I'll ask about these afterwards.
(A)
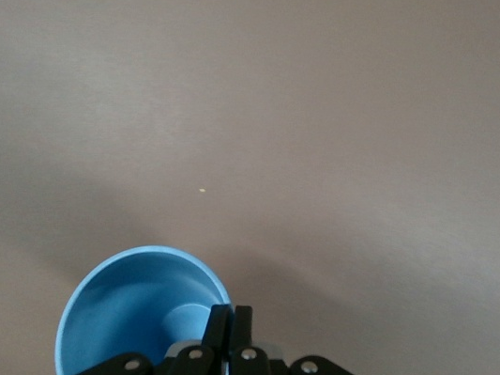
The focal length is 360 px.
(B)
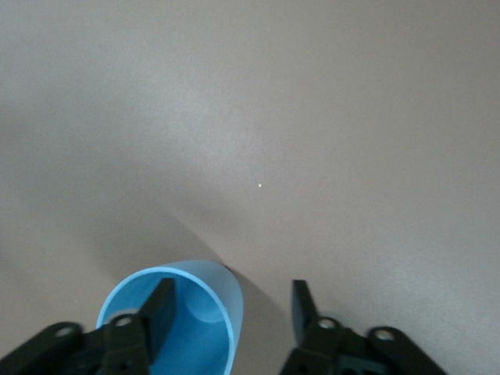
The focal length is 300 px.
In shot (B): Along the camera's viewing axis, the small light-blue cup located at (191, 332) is 252 mm out.
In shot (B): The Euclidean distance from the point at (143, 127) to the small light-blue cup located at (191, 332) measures 188 mm.
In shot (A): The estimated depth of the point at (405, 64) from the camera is 309 mm.
